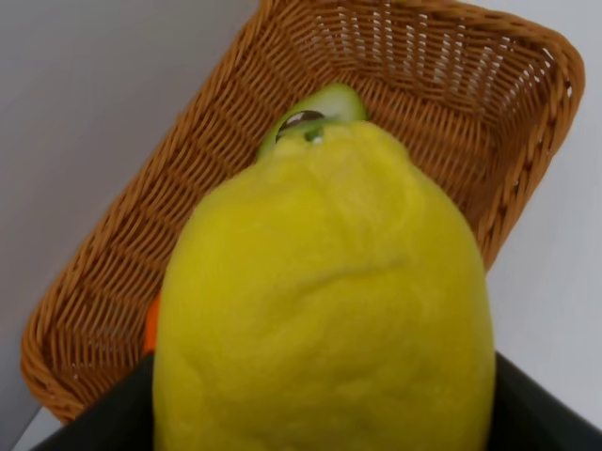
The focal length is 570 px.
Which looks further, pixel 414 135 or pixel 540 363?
pixel 414 135

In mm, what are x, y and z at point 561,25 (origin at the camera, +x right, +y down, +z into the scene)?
(173, -132, 388)

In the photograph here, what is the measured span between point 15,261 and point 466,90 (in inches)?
12.00

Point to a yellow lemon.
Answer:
(324,301)

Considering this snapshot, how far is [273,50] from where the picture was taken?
0.403m

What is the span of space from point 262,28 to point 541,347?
26.9 cm

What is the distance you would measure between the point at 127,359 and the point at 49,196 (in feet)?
0.380

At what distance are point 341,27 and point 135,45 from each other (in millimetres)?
140

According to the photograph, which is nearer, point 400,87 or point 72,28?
point 72,28

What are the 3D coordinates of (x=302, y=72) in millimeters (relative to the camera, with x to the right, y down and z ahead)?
(0, -108, 416)

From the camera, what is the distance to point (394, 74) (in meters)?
0.390

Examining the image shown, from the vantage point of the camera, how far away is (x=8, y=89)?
0.318m

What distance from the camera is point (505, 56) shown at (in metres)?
0.335

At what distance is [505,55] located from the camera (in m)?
0.335

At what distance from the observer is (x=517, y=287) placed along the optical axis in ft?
1.064

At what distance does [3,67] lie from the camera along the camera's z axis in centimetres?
30.9

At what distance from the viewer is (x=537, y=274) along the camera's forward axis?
0.324 meters
